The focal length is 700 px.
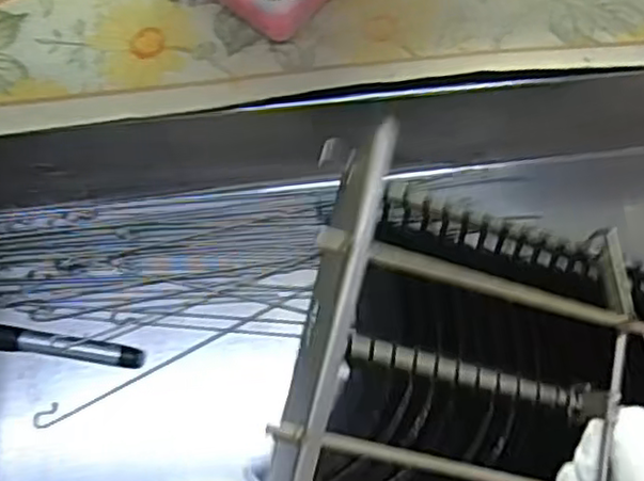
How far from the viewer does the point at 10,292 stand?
1.765 feet

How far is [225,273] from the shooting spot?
21.23 inches

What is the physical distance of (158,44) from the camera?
1.406ft

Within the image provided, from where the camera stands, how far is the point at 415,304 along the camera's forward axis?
0.417 meters

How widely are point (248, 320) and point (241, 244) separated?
57 mm

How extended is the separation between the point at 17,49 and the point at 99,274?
0.183 metres

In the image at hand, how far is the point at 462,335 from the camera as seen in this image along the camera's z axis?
41.3cm

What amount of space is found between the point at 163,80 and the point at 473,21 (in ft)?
0.653

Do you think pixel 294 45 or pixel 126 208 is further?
pixel 126 208

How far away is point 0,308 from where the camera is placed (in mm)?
536

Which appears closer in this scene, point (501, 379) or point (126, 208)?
point (501, 379)

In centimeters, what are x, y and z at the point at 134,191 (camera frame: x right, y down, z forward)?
(-14.7, -4.0, 55.1)

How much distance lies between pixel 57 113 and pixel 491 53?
26.7cm

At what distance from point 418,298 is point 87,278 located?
26.3 cm

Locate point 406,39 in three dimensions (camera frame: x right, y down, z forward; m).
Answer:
(0.053, -0.127, 0.426)

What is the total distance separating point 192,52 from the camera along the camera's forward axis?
0.427 m

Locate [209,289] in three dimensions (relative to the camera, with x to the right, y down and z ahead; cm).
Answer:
(-8.4, 3.5, 53.7)

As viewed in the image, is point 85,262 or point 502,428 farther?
point 85,262

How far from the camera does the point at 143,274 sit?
1.771 feet

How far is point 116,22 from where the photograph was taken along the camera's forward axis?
433 mm
